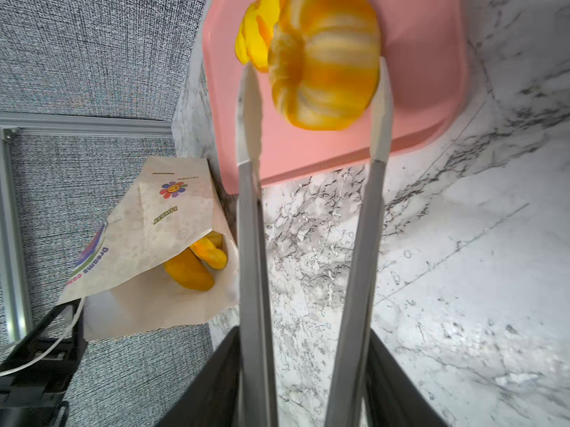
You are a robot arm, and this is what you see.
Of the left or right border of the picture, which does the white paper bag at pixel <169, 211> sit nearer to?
left
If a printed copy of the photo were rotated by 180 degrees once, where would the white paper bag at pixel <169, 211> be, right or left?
right
